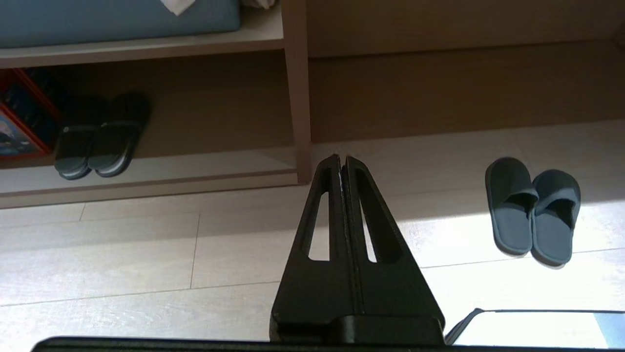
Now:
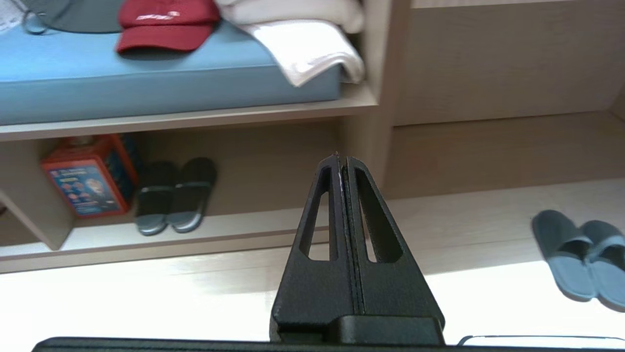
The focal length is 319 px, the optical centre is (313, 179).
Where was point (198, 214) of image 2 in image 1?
[124, 157]
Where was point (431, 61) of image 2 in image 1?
out of view
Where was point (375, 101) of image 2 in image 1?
[282, 34]
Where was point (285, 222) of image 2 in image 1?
[216, 166]
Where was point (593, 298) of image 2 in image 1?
[527, 253]
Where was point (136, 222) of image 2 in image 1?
[56, 166]
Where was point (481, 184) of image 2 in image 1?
[442, 125]
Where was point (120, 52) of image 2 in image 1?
out of view
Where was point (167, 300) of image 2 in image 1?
[94, 245]
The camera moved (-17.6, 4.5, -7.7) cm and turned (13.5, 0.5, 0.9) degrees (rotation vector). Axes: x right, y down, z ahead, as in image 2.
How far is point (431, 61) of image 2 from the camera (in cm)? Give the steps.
Match in image 1: out of view, so can't triangulate
Depth ≈ 113.5 cm
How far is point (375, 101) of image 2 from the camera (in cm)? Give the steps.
Match in image 1: (282, 34)
Lens distortion: small
With the camera's turn undone = (282, 34) rotated by (-13.5, -0.5, -0.9) degrees = (280, 118)
Shift in x = 280 - 375 = -95 px
Pixels from centre = 280 - 313 = -33 px
Depth = (focal length * move right - pixels from centre * move ahead) / shift = (319 * (-17.6) - (-33) * (-7.7)) / (-95) = (-5614.4 - 254.1) / (-95) = -5868.5 / (-95) = 61.8 cm
